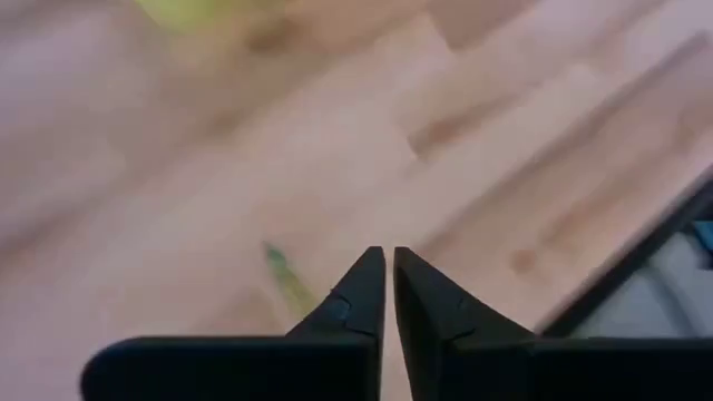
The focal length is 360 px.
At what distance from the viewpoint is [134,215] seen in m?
0.198

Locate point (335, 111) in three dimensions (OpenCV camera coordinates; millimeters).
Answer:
(-14, -57, 222)

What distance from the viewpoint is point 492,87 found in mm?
242

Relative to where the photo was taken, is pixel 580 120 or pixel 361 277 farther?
pixel 580 120

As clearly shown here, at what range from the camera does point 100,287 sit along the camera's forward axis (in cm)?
19.3

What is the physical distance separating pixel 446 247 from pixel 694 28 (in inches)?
10.44

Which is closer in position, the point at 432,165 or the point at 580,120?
the point at 432,165

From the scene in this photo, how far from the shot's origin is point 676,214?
10.39 inches

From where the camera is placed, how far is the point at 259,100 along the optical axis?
0.701ft

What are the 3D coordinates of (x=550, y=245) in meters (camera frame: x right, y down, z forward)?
(0.130, 0.028, 0.244)

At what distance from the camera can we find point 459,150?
0.235m

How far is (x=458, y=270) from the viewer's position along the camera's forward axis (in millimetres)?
231

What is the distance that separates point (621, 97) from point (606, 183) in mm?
65

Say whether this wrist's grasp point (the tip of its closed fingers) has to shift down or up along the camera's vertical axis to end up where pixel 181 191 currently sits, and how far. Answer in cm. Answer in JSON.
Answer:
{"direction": "up", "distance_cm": 2.6}

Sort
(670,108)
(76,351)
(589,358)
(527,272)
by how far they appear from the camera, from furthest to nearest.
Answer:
1. (670,108)
2. (527,272)
3. (76,351)
4. (589,358)

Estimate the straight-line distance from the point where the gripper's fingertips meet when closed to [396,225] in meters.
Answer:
0.116

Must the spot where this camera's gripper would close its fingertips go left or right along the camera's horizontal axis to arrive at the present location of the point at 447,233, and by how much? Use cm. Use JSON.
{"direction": "right", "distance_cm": 4.6}

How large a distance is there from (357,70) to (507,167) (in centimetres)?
11.8

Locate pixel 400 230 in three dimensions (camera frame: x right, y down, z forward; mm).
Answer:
(26, 16, 225)

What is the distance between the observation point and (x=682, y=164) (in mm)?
268

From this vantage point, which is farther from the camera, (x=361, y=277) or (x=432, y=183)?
(x=432, y=183)

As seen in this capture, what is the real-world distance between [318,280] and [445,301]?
0.151m

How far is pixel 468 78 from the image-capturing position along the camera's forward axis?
0.239 meters

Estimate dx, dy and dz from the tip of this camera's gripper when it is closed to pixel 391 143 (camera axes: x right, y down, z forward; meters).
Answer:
(0.010, -0.057, 0.118)

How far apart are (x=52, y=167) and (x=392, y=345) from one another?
215mm

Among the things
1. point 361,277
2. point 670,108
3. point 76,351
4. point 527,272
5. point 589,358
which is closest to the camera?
point 589,358
